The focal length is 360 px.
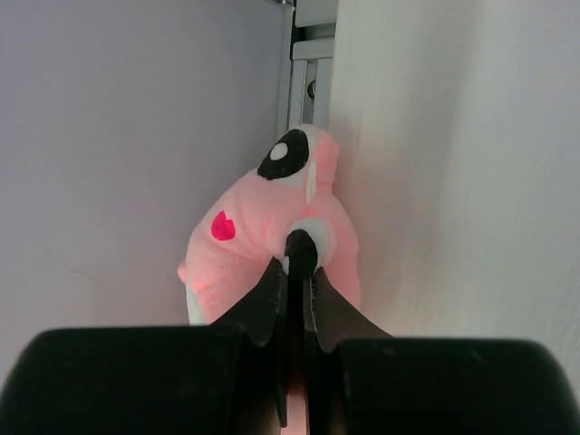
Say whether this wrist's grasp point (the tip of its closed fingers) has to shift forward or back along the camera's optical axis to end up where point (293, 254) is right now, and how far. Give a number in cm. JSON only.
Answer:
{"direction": "back", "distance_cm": 3.1}

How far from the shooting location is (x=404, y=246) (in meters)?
0.161

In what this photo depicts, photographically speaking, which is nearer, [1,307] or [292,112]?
[1,307]

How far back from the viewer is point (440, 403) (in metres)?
0.030

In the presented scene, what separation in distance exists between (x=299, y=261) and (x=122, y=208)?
11.4cm

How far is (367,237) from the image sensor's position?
0.174 metres

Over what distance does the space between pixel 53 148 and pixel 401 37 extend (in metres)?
0.158

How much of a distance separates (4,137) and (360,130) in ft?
0.493

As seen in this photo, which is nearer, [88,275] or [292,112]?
[88,275]

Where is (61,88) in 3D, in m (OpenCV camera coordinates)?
(-0.100, -0.056, 0.150)

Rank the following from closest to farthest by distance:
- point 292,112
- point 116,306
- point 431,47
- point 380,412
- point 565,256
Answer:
1. point 380,412
2. point 565,256
3. point 431,47
4. point 116,306
5. point 292,112

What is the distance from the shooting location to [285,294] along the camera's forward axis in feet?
0.325

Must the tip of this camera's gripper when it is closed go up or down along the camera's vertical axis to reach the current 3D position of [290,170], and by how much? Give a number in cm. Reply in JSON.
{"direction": "up", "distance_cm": 3.9}

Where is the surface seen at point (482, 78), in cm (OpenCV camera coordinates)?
(7.0, -5.2, 13.1)

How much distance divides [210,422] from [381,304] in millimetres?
154

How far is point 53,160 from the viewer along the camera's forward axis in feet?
0.507

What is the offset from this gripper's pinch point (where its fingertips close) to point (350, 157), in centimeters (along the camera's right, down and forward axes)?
(2.6, -4.9, 2.5)

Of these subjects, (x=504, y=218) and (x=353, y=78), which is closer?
(x=504, y=218)

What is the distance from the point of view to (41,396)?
0.030 meters

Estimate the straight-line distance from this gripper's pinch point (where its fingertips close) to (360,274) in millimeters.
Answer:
46

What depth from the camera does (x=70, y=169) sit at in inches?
6.32

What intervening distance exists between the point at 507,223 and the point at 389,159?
0.179 ft

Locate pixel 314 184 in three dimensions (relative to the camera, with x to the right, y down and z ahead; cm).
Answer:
(0.8, -1.4, 14.4)

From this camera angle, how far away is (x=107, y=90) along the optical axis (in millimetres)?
164

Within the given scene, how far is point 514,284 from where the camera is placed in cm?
13.3

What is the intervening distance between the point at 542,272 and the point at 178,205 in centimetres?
17.9

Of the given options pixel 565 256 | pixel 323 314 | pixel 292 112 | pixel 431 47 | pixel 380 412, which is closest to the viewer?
pixel 380 412
